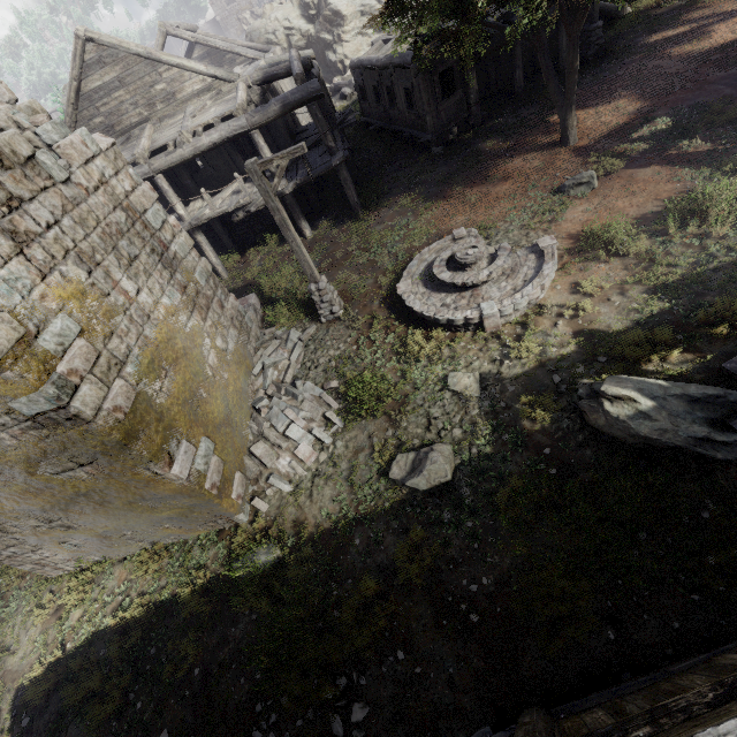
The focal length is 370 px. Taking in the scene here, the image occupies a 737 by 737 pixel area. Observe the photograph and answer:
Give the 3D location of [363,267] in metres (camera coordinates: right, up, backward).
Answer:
(-0.18, 3.58, -13.10)

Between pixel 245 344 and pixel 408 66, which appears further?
pixel 408 66

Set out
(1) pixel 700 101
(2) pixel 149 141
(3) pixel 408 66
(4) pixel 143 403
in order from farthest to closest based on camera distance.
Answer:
(3) pixel 408 66 → (2) pixel 149 141 → (1) pixel 700 101 → (4) pixel 143 403

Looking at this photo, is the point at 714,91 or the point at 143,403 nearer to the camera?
the point at 143,403

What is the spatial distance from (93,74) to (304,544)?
18356mm

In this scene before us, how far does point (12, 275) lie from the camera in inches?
201

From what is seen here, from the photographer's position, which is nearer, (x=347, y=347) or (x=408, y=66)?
(x=347, y=347)

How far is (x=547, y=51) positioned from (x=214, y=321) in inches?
518

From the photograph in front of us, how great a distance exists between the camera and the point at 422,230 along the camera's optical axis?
1310cm

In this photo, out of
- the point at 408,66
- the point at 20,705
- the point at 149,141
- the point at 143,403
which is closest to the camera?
the point at 143,403

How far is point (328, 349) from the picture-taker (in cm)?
1095

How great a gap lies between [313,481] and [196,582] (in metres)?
3.20

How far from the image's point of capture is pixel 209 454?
772 cm

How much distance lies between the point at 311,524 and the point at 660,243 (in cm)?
1020

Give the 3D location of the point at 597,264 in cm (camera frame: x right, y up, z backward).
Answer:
(561, 256, -905)

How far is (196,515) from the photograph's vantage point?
312 inches

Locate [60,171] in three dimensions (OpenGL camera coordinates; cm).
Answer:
(-531, 341, -636)

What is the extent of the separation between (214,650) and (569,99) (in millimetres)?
17451

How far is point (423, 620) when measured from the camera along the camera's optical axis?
584 cm

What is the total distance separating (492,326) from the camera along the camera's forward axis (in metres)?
8.90

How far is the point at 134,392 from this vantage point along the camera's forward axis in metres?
6.40

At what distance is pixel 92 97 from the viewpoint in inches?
565

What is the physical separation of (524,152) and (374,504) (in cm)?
1370
